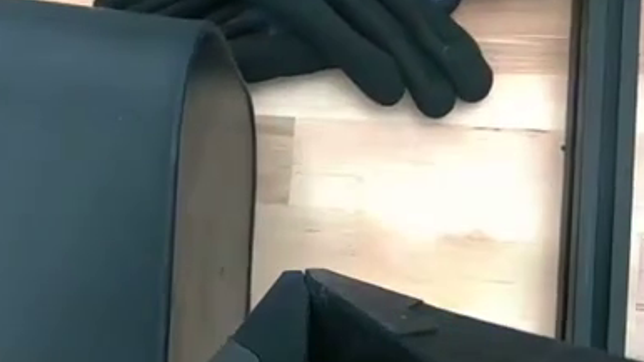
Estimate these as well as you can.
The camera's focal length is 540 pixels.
the point at <367, 120> camera range:
26.6 cm.
true distance the point at <471, 182> to the point at <236, 27>:
13.3 cm.
the point at <236, 27> range from camera:
26.4 cm.
